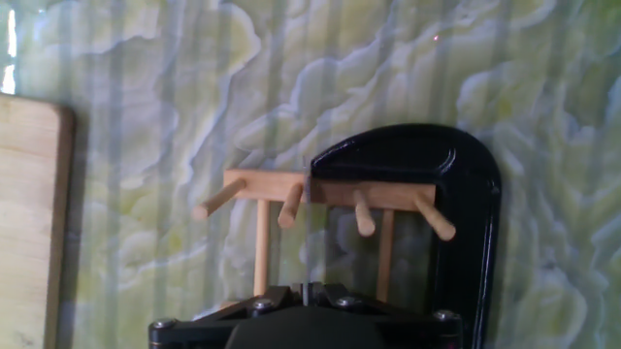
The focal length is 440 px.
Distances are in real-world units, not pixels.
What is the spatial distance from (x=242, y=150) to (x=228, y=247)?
0.258 feet

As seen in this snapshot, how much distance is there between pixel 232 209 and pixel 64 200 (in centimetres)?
13.0

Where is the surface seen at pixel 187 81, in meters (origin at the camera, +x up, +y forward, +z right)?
(0.066, 0.329, -0.094)

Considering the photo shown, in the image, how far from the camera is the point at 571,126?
12.55 inches

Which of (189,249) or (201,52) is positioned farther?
(189,249)

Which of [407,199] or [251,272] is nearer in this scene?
[407,199]

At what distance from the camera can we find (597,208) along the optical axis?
1.074 ft

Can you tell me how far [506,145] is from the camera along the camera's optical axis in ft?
1.061

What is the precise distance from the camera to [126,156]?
0.340 metres

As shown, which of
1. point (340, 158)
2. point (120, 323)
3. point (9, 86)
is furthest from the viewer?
point (120, 323)

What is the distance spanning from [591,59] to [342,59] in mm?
176

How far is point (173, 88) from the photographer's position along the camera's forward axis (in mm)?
330

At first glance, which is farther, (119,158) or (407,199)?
(119,158)

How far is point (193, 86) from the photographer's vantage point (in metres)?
0.329

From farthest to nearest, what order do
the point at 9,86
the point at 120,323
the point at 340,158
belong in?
the point at 120,323 > the point at 9,86 > the point at 340,158

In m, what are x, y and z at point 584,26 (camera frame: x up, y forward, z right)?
(0.101, 0.307, 0.190)

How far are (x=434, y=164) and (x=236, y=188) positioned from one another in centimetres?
14.1

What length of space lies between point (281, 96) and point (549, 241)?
0.230 meters

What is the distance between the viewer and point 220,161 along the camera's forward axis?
33.7 centimetres

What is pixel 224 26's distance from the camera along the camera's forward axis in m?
0.321

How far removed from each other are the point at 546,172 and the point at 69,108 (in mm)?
360

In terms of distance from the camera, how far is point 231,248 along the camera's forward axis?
13.69 inches

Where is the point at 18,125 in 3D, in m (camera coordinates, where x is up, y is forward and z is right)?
(0.033, 0.324, -0.217)
